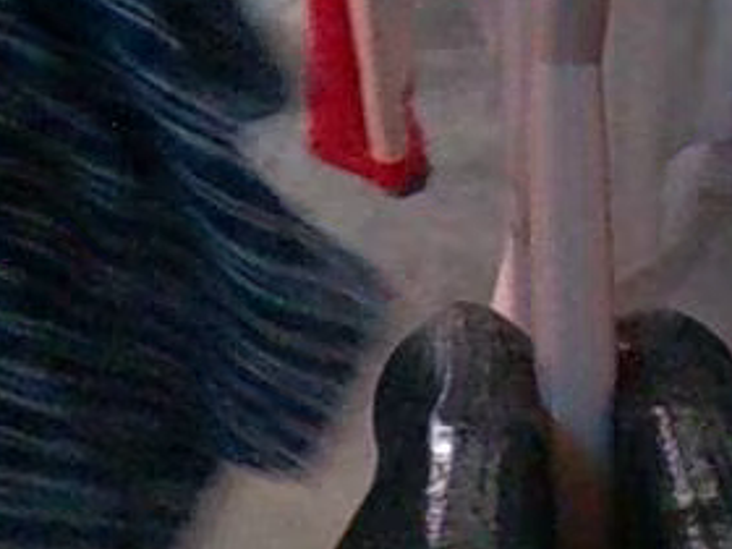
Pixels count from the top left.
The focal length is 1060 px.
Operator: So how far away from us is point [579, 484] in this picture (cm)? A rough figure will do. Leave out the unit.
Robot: 8
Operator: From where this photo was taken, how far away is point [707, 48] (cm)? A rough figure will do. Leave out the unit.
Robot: 86
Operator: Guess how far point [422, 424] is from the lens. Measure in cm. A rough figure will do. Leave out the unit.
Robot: 7
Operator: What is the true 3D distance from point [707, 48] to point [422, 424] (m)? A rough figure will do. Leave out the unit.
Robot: 0.86
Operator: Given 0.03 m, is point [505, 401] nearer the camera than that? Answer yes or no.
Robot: No
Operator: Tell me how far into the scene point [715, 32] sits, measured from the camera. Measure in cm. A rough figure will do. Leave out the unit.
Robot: 85
